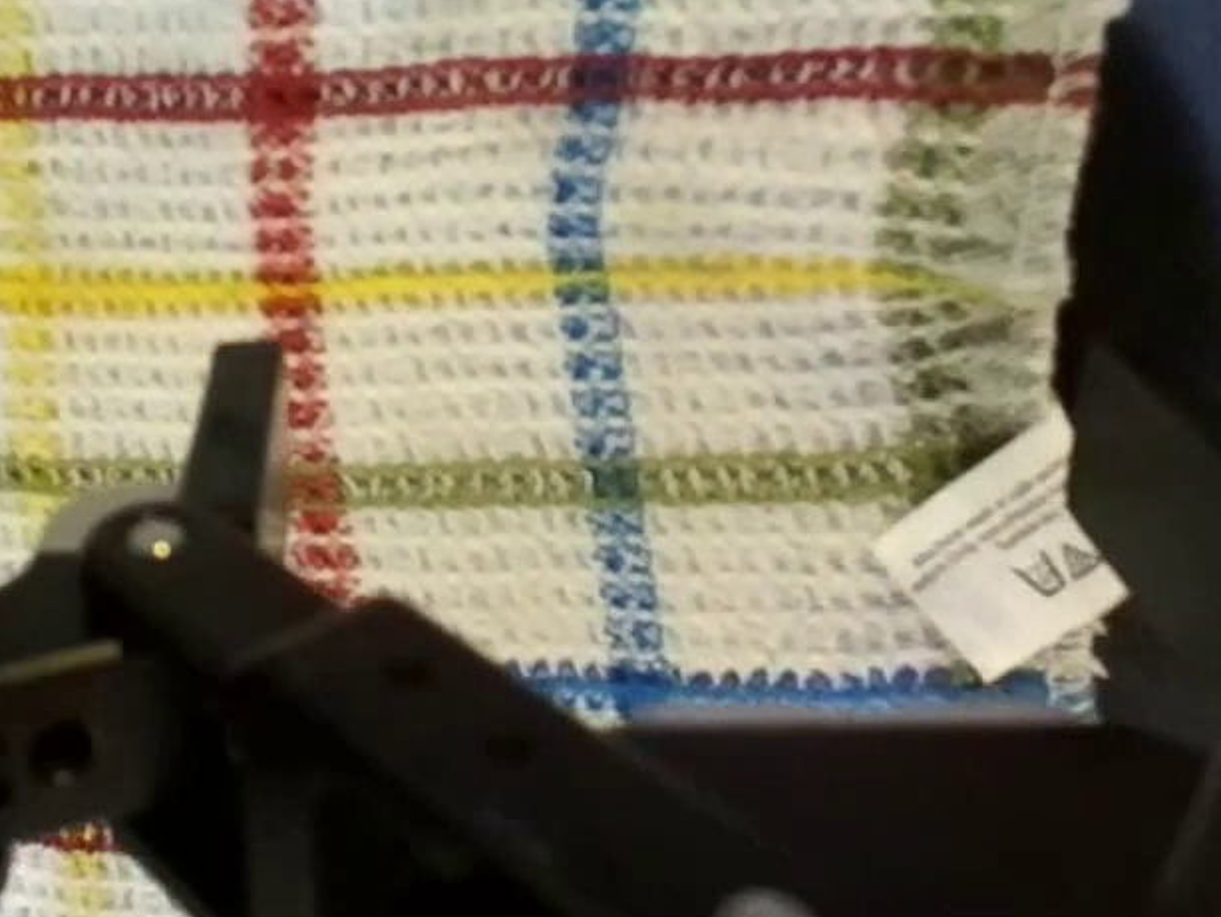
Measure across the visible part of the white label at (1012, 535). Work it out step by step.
Physical size ≈ 2.5 cm
Endpoints: (961, 474), (1089, 626)
Size in the image = √((1089 - 961)² + (626 - 474)²) = 199 px
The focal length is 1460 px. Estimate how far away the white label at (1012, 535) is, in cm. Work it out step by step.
Depth = focal length · physical size / size in the image = 1460 · 2.5 / 199 = 18.3 cm
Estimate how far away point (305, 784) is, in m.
0.09
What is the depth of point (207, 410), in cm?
13.9
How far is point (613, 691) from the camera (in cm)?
20.2
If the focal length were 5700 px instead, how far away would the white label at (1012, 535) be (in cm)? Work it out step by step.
Depth = focal length · physical size / size in the image = 5700 · 2.5 / 199 = 71.6 cm
